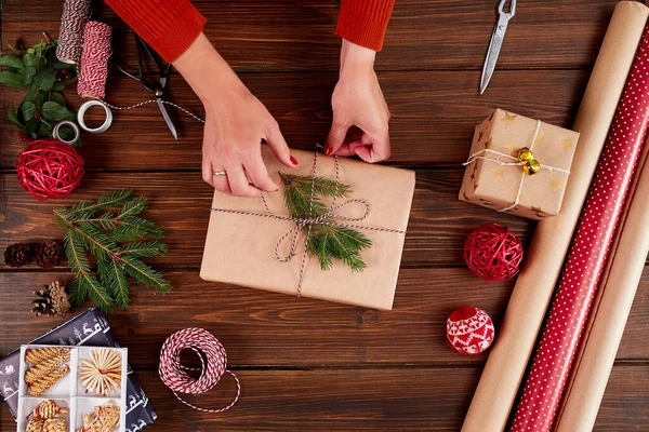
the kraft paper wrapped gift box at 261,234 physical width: 25.3cm.
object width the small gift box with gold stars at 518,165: 13.1cm.
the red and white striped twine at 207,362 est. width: 8.7cm.
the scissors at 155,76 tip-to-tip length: 16.0cm.
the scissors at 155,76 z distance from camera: 110.7cm.
